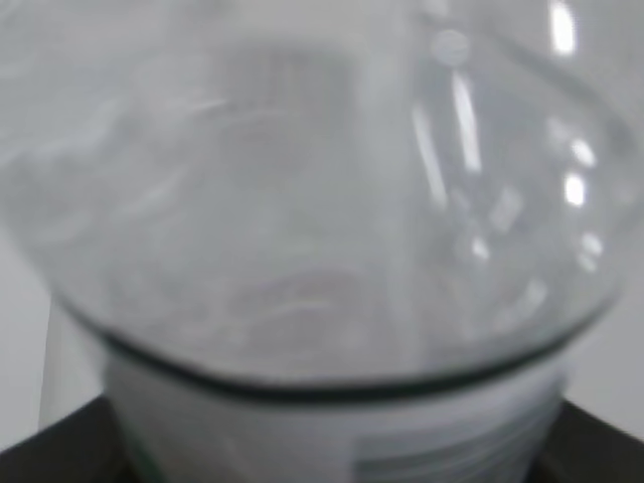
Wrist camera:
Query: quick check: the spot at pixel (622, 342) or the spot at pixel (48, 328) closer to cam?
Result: spot at pixel (622, 342)
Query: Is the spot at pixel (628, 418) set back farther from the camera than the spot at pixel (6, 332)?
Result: No
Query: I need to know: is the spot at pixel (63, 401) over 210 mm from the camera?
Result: Yes
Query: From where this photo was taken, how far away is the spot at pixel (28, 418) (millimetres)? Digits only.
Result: 388
